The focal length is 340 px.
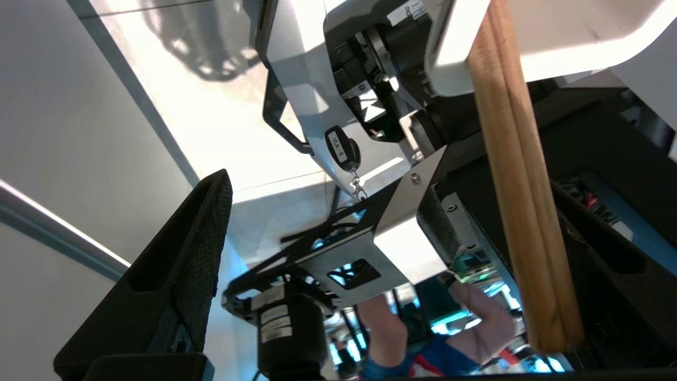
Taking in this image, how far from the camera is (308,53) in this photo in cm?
46.5

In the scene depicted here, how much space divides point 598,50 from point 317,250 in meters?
0.325

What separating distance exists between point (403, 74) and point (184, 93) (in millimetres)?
471

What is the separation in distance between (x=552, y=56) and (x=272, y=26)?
390 millimetres

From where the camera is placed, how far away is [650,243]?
0.262 metres

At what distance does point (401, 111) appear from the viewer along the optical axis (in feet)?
2.179

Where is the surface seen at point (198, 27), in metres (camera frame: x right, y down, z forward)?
(-0.258, -0.316, 0.636)

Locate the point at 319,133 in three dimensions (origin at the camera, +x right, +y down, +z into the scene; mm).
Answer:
(-31, -112, 606)

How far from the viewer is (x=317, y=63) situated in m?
0.480

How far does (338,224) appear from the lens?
40.3 centimetres

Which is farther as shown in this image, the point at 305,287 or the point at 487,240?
the point at 305,287

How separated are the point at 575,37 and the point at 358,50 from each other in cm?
46.8

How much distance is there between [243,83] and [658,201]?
2.378 ft

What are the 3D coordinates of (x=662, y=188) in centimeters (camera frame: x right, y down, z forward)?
(24.7, -0.6, 25.5)

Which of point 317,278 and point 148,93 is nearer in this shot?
point 317,278

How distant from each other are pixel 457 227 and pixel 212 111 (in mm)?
636

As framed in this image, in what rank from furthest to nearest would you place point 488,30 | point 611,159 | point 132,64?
point 132,64, point 611,159, point 488,30

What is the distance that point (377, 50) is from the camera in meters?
0.544

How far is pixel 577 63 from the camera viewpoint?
11.0cm

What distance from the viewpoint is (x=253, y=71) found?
0.738 m

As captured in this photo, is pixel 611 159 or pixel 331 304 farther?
pixel 331 304

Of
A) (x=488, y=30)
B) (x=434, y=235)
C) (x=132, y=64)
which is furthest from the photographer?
(x=132, y=64)

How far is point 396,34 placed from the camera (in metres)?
0.530
